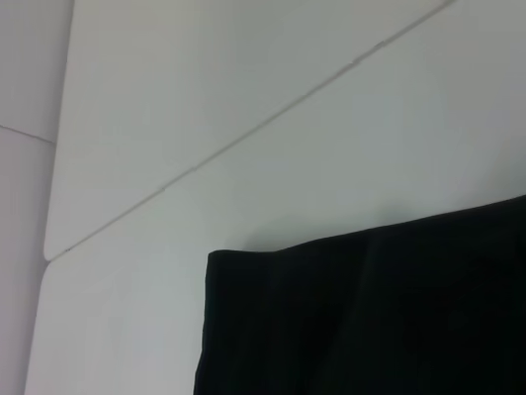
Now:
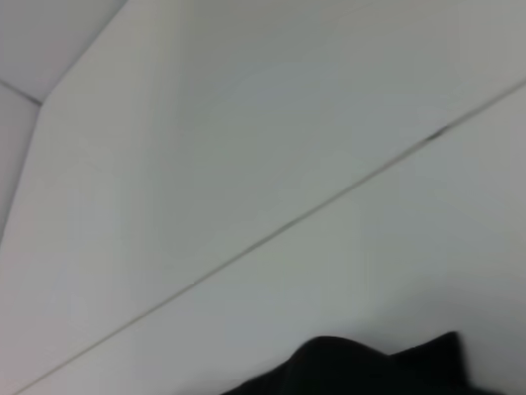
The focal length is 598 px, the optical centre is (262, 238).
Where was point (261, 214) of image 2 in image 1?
[351, 35]
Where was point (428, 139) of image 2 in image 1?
out of view
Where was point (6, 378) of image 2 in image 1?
[94, 211]
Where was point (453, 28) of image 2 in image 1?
out of view
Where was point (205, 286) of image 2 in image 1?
[291, 116]
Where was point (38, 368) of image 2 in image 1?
[124, 201]
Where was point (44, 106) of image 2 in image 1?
out of view
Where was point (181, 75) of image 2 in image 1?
out of view
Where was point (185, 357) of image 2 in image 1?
[275, 187]
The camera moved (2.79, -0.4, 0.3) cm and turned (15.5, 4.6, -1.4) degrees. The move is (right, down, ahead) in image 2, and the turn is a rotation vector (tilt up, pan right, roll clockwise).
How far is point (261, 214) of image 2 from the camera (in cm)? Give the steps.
In image 1: (351, 35)
Lens distortion: small
Without the rotation = (351, 35) rotated by (-15.5, -4.6, 1.4) degrees = (302, 207)
Shift in x = 302 − 261 = 41 px
Pixels from centre = 302 − 262 = 40 px
Depth = (focal length × move right − pixels from centre × move ahead) / shift = (598 × 2.79 − 40 × 0.3) / 41 = (1668.42 − 12) / 41 = 1656.42 / 41 = 40.4 cm
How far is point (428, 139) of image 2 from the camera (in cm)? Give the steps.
In image 1: out of view, so can't triangulate
Depth by eye ≈ 32.0 cm
